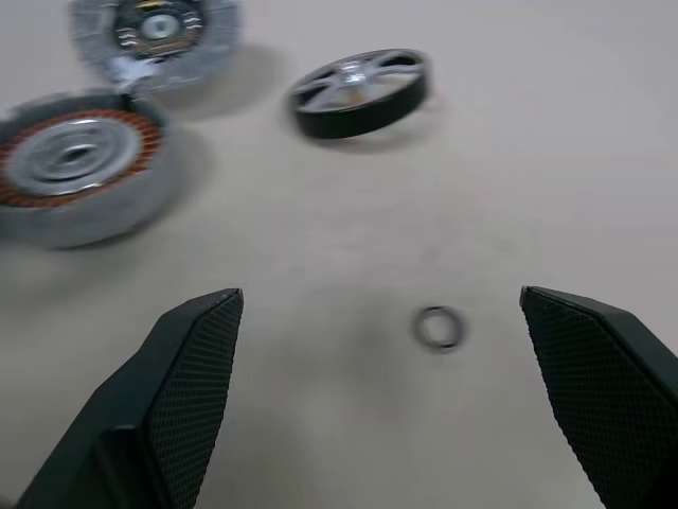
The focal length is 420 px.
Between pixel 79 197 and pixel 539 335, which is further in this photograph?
pixel 79 197

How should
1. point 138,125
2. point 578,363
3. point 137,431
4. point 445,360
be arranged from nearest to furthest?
1. point 137,431
2. point 578,363
3. point 445,360
4. point 138,125

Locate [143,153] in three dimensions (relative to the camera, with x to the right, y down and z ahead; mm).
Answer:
(-86, -46, 189)

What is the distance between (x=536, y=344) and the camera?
9.9 cm

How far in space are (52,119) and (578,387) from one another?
0.769 feet

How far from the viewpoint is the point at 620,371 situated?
0.068 m

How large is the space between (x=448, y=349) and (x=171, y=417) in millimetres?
108

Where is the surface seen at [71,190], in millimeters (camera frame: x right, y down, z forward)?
(-110, -27, 174)

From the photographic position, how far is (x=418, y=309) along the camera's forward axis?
16.3cm

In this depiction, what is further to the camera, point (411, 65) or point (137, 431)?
point (411, 65)

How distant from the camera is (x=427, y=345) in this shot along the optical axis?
0.497 feet

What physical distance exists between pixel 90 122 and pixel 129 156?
0.035 meters

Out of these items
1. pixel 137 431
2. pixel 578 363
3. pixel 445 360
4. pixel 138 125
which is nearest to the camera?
pixel 137 431

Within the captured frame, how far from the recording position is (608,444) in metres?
0.071

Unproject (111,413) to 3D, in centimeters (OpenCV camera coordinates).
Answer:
(-3.1, 2.2, 5.8)

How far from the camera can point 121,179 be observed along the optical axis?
0.576ft

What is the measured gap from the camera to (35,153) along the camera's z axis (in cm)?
18.7

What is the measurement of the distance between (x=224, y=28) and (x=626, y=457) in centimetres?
26.1

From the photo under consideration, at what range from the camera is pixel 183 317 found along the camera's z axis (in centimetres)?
7.7

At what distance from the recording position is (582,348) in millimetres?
79

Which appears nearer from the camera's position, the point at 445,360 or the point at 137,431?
the point at 137,431

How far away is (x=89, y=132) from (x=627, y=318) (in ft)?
0.715
